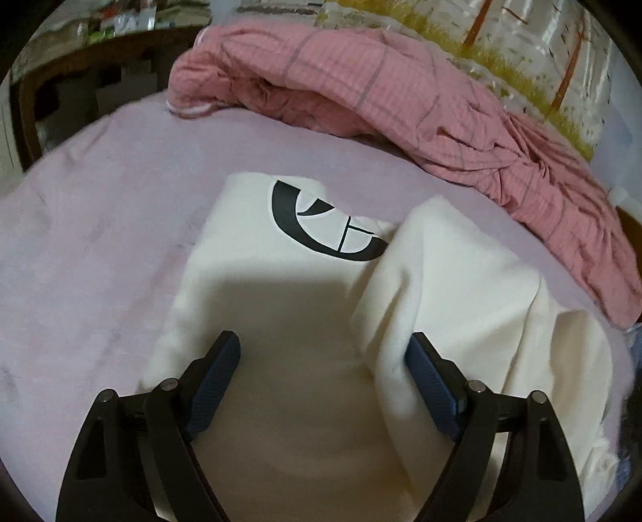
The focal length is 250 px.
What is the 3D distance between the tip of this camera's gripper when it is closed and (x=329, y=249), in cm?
4.8

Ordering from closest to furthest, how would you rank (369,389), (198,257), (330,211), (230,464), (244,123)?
(230,464) < (369,389) < (198,257) < (330,211) < (244,123)

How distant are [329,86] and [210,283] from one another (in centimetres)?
29.8

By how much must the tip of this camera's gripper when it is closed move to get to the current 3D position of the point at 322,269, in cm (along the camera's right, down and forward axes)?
(0.2, -3.4, 0.8)

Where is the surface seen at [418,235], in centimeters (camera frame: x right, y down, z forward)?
(5.5, -1.8, 12.7)

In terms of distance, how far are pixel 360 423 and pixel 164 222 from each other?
0.631 feet

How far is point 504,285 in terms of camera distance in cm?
13.1

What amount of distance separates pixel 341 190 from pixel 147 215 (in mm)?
194

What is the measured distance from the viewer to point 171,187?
0.639 feet

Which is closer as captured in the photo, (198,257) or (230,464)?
(230,464)

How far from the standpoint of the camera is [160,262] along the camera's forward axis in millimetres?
146

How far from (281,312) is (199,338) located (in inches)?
1.74

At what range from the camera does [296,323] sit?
0.124 m

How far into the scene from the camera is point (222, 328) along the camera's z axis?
114 millimetres

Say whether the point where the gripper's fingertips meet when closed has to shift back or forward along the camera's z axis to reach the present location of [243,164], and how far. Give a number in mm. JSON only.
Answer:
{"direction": "forward", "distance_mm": 114}

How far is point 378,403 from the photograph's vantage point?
0.343ft

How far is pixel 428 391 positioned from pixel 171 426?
0.297ft

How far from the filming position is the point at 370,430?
0.314 feet

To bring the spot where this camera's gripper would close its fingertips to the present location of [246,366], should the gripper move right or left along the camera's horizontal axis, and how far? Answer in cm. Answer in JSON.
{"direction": "left", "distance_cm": 3.4}

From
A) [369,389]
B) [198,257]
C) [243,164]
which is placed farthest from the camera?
[243,164]

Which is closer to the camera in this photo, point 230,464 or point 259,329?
point 230,464

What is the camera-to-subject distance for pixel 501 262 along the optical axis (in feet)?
0.450

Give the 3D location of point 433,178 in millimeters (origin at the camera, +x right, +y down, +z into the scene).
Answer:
(188, -146, 356)

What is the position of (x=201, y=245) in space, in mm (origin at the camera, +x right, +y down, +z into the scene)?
(-71, -14, 137)

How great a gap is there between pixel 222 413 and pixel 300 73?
364 mm

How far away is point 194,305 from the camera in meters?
0.117

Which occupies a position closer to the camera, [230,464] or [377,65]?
[230,464]
